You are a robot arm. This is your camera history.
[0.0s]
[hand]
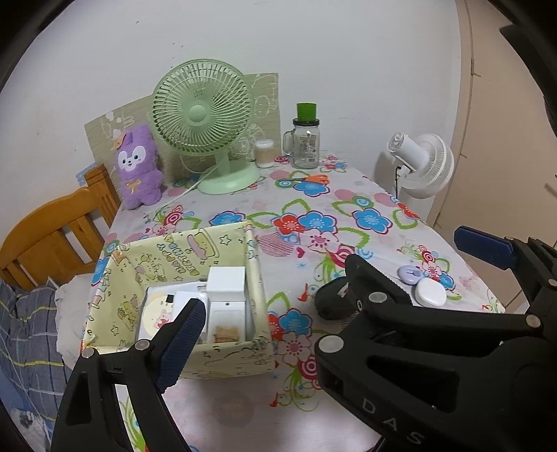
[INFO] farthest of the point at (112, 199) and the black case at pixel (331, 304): the point at (112, 199)
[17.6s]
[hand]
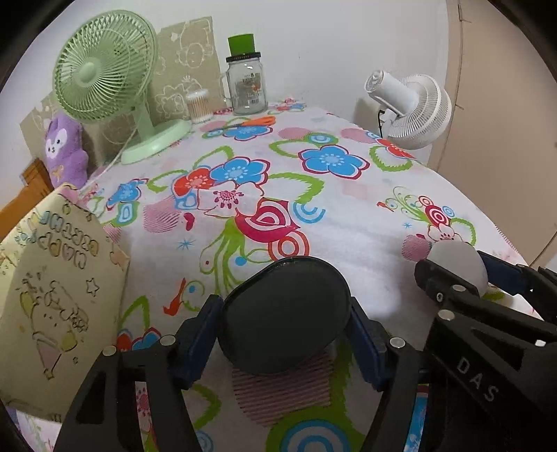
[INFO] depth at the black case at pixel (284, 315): 104 millimeters
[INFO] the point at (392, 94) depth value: 440 millimeters
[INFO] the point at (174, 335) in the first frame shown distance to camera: 77 millimeters
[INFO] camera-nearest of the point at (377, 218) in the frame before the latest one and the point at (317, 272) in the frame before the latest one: the point at (317, 272) in the frame before the latest one
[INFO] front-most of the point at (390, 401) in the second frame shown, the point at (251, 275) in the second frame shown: the point at (390, 401) in the second frame shown
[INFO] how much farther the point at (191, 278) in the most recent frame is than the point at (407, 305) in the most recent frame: 29 millimeters
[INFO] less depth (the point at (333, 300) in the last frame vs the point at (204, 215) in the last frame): the point at (333, 300) in the last frame
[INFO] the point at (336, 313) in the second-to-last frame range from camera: 238 millimeters
